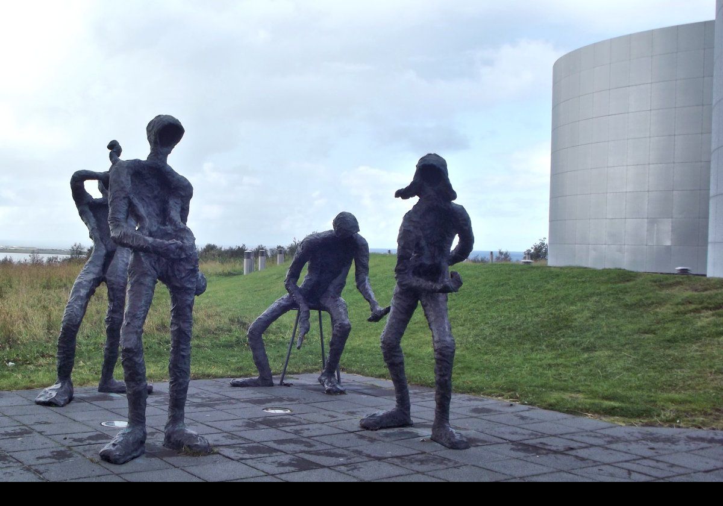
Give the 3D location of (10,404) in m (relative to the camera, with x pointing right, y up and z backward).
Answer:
(-3.47, -1.50, -7.53)

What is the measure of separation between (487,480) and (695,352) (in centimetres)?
692

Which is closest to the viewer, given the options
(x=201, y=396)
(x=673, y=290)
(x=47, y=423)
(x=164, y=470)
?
(x=164, y=470)

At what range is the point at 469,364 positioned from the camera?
456 inches

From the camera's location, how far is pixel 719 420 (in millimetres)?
7617

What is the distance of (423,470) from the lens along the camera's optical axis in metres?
5.31

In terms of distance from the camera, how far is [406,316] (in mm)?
6875

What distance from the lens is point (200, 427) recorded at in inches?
264

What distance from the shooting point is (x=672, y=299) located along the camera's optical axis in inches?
535

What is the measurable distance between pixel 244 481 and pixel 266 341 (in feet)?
31.1

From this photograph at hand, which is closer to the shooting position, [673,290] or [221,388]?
[221,388]

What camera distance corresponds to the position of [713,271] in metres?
16.2

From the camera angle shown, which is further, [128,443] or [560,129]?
[560,129]

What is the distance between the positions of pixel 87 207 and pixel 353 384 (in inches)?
157

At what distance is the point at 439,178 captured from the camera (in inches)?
264

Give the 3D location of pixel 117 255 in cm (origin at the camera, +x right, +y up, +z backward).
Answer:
(-265, -2, -828)

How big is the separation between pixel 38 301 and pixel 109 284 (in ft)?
27.0

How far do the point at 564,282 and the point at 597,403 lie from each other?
840 cm

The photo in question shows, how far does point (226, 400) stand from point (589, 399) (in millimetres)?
4067

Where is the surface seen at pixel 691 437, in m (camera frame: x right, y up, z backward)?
(2.94, -1.64, -6.75)

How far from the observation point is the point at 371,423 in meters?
6.78

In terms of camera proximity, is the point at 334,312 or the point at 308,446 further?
the point at 334,312

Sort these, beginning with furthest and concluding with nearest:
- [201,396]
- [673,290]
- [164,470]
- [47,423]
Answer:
[673,290], [201,396], [47,423], [164,470]
